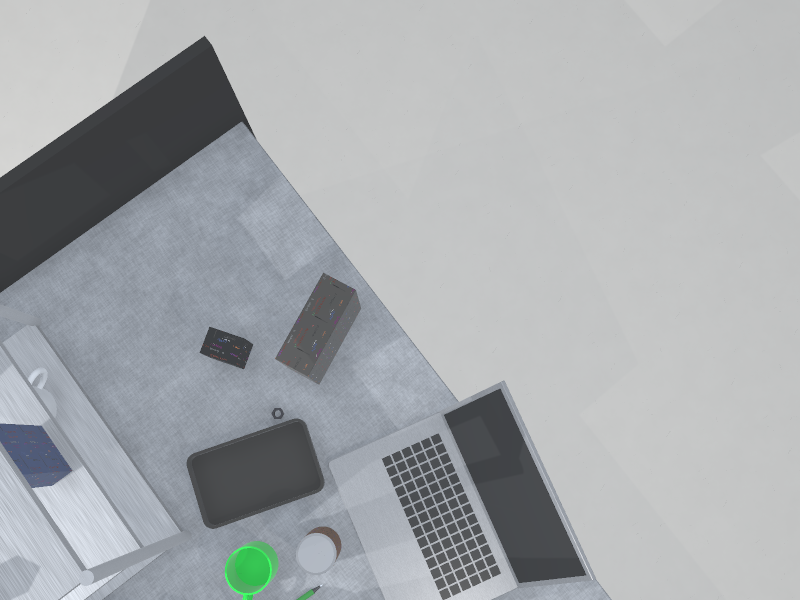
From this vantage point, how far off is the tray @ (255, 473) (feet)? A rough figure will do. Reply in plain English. In camera coordinates, the tray @ (255, 473) has a depth of 5 ft.
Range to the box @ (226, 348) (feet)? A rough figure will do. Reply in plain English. The depth at the box @ (226, 348) is 5 ft.
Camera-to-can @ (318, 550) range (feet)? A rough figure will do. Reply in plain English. Measured from the camera, the can @ (318, 550) is 4 ft away.
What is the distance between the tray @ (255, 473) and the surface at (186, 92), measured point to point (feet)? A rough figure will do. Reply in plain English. Measured point to point, the tray @ (255, 473) and the surface at (186, 92) are 2 ft apart.
